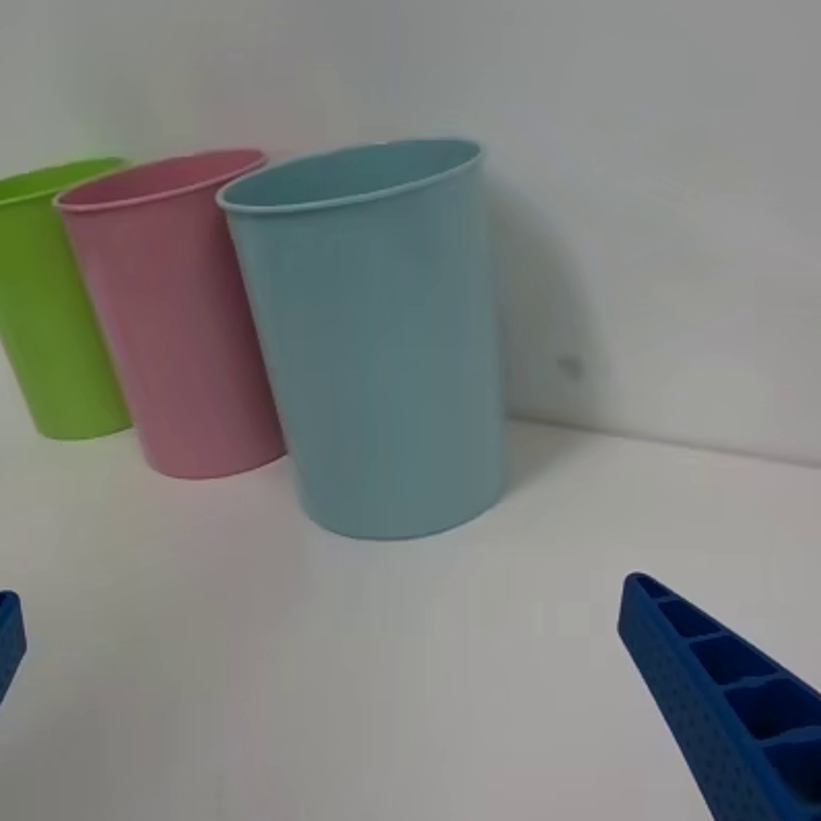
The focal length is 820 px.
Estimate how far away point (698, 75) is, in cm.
45.1
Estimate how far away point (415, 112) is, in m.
0.564
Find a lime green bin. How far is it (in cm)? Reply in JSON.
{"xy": [40, 291], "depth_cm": 68.4}
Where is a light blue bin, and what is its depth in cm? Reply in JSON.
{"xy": [370, 331], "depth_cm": 45.4}
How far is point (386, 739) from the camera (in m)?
0.382
